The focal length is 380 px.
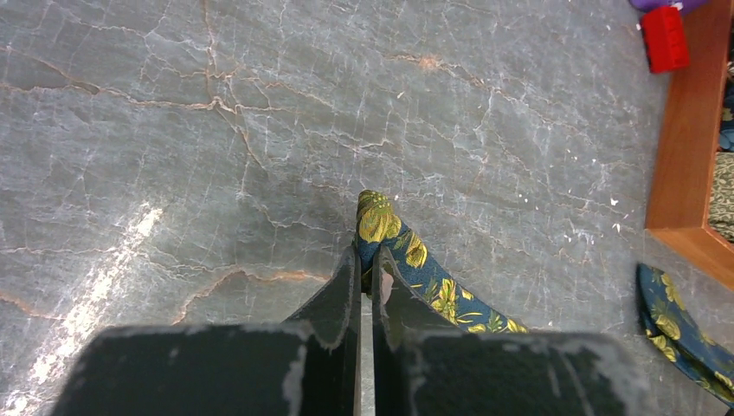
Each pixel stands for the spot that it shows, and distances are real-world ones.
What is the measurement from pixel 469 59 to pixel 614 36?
0.203 meters

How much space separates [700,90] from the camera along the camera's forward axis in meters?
0.385

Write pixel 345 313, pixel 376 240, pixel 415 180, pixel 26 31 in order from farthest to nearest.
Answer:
pixel 415 180
pixel 26 31
pixel 376 240
pixel 345 313

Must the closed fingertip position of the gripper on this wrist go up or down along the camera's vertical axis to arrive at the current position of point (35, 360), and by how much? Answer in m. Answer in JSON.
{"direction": "down", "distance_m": 0.050}

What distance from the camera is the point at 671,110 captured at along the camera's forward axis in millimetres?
403

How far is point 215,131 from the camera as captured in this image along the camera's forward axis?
0.206 meters

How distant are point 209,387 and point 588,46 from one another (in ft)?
1.421

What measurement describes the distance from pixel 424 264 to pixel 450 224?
87mm

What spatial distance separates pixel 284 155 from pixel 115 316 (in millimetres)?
119

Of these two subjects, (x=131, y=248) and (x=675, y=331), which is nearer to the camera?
(x=131, y=248)

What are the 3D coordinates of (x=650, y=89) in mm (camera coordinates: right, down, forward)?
(301, -129, 401)

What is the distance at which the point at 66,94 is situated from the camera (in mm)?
178

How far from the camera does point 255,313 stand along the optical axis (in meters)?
0.208

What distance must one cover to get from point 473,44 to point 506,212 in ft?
0.445

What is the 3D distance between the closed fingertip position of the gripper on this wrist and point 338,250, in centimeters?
8.6

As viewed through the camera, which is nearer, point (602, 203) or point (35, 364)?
point (35, 364)

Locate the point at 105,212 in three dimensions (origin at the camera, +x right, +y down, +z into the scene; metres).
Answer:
(-0.131, 0.002, 0.182)

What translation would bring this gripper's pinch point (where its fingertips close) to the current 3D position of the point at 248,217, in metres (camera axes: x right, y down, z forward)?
(-0.068, -0.014, 0.062)

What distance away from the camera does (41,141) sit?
0.568ft

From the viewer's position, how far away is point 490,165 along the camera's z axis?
29.2 cm

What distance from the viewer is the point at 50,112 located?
0.175 metres

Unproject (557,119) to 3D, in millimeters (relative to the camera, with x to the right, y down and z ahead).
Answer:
(165, -80, 331)

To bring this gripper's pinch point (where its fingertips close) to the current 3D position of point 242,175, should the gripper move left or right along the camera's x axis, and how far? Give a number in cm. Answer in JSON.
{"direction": "left", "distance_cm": 7.1}

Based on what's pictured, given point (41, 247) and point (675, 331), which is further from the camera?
point (675, 331)

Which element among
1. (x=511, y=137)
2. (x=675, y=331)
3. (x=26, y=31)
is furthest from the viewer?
(x=675, y=331)

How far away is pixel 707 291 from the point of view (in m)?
0.420
